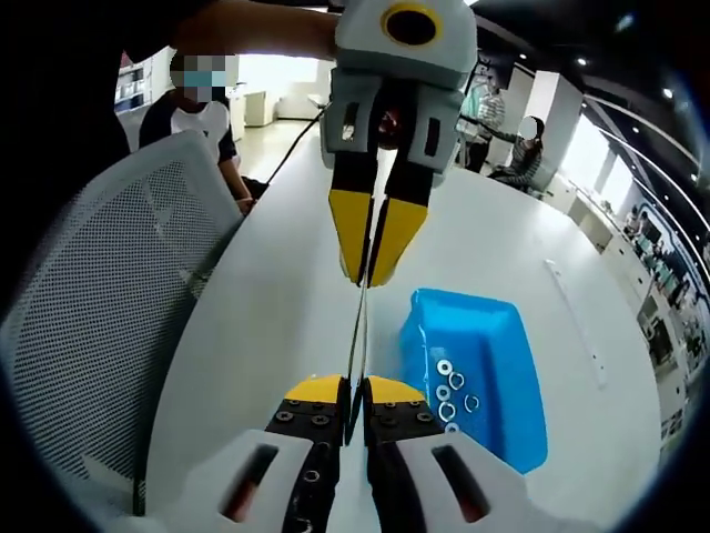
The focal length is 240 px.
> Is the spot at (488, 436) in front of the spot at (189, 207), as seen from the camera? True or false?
true
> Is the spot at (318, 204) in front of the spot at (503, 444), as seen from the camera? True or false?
false
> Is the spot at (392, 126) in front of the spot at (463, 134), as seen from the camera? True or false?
true
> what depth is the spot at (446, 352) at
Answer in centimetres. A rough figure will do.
21cm
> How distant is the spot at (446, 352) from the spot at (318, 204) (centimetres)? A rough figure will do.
28cm
